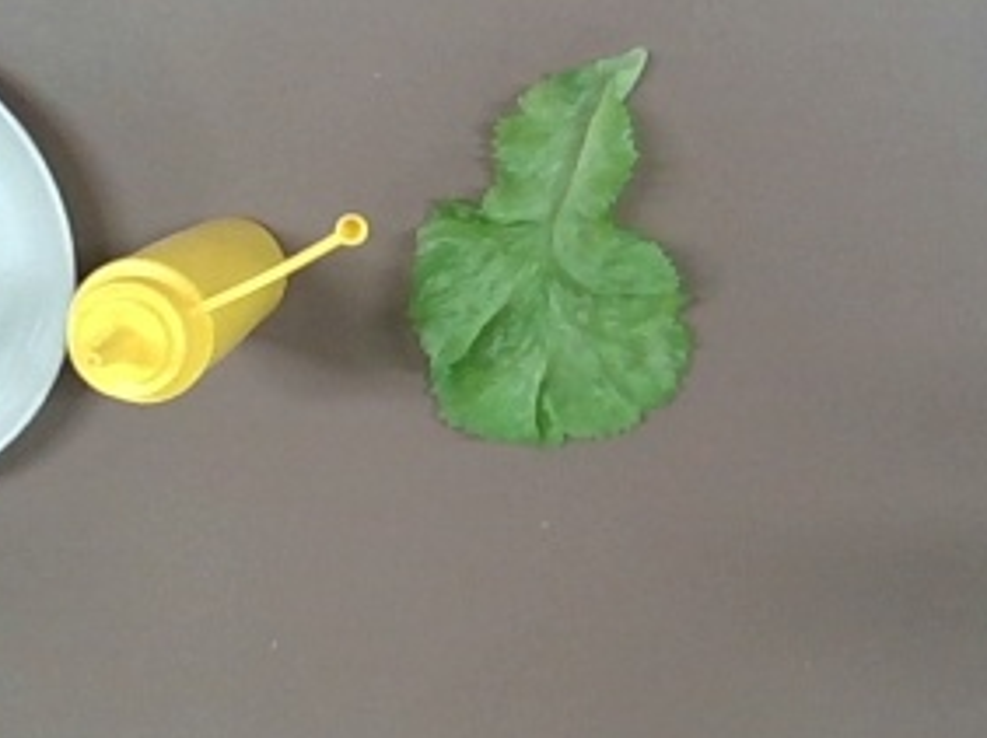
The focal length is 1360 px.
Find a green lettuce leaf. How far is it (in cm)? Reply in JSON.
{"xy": [551, 313], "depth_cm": 55.8}
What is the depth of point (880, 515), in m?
0.585
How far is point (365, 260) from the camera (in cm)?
57.1
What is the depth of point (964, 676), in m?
0.597
